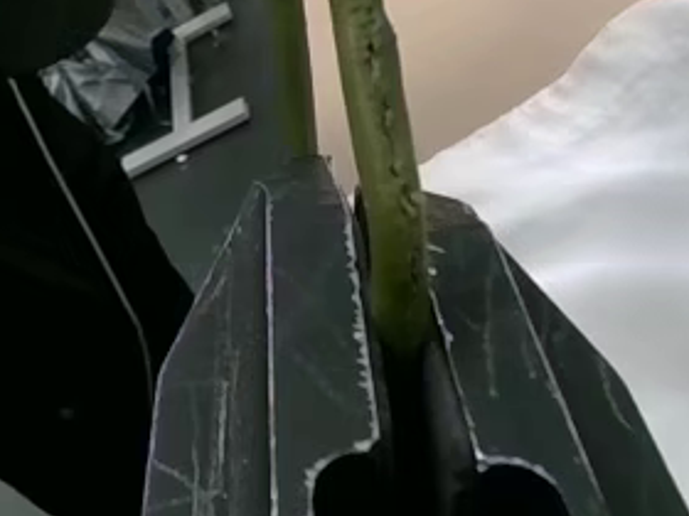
Of the two, the point at (645, 273) and the point at (485, 379), which is closest to the camera?
point at (485, 379)

I want to know how far the point at (520, 124) is from the camera. In mm, please.
347

Distance of the point at (377, 305) from the lens? In mm, please.
70

Tell me the distance from the camera to the point at (276, 391). In mm, please.
63

depth from camera for the point at (680, 121)
In mm, please.
314

What's the camera's distance to the point at (335, 219)? In mm, please.
75

